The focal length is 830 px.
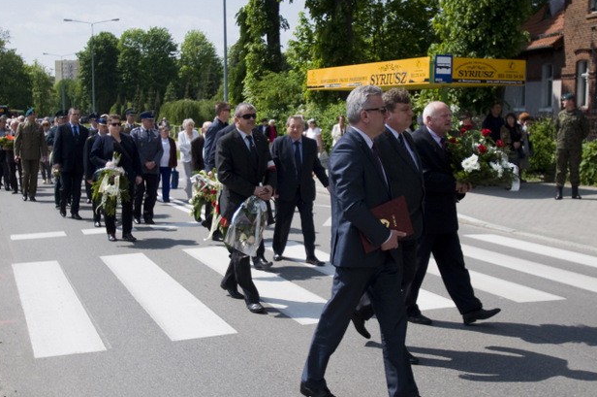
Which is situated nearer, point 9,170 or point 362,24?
point 9,170

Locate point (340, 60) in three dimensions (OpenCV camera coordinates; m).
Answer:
(1.74, -5.67, 34.38)

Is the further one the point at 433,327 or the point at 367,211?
the point at 433,327

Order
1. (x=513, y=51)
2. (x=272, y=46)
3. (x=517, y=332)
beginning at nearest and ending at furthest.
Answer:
(x=517, y=332) → (x=513, y=51) → (x=272, y=46)

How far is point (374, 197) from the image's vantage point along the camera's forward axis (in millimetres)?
5051

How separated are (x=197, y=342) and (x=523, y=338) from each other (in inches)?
106

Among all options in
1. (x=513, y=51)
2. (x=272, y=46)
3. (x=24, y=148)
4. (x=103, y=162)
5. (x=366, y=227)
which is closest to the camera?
(x=366, y=227)

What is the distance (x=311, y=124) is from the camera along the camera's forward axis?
2509 cm

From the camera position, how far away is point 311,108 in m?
30.9

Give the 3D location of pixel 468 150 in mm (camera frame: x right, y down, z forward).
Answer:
(1425, -397, 6988)

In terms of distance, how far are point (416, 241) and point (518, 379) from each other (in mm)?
1249

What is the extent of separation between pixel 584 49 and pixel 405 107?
2644cm

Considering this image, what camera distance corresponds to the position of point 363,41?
42653 mm

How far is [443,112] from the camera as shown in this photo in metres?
6.86

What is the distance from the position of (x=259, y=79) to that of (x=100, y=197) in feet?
92.6

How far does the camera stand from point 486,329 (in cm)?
714

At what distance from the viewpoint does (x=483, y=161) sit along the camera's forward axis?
6975 mm

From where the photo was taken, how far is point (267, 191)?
807 centimetres

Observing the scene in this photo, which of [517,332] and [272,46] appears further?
[272,46]

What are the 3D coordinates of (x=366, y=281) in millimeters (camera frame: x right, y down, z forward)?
(423, 510, 5134)

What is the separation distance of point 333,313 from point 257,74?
3592 cm

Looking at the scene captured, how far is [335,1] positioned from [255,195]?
90.5 feet

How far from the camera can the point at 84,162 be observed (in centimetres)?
1362
